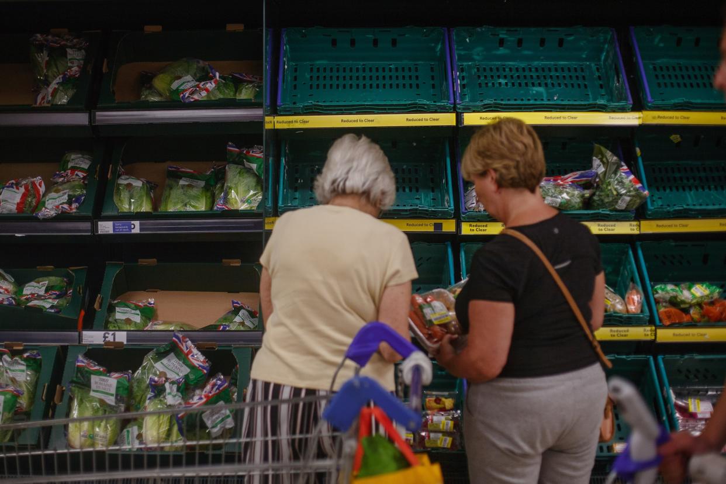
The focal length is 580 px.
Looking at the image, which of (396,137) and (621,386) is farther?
(396,137)

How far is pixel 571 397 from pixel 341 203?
828 millimetres

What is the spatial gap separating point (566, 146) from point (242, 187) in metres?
1.65

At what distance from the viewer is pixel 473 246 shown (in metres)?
2.83

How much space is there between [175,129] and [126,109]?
23cm

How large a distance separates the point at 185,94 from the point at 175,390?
4.55ft

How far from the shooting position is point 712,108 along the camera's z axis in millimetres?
2602

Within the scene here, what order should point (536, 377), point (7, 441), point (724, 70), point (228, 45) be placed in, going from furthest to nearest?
point (228, 45)
point (7, 441)
point (536, 377)
point (724, 70)

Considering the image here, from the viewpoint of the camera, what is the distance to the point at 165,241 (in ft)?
8.98

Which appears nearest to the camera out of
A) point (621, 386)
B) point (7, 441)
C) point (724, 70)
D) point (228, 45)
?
point (621, 386)

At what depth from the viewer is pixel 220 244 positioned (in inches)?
122

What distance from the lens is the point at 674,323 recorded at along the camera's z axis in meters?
2.59

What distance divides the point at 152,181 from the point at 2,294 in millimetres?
897

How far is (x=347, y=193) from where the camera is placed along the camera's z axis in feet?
5.59

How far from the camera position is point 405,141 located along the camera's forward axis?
118 inches

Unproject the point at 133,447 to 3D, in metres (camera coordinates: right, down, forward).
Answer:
(-0.58, 0.52, 1.46)

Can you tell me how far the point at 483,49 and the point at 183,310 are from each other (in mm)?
2043

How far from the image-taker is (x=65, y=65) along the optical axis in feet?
9.73

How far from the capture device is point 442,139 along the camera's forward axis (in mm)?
2885

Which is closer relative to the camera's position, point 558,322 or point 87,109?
point 558,322

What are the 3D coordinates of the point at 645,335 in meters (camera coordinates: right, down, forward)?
(1.24, 0.41, 2.55)

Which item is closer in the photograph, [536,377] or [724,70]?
[724,70]

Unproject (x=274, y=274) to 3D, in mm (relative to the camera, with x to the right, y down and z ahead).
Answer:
(-251, 92, 1650)
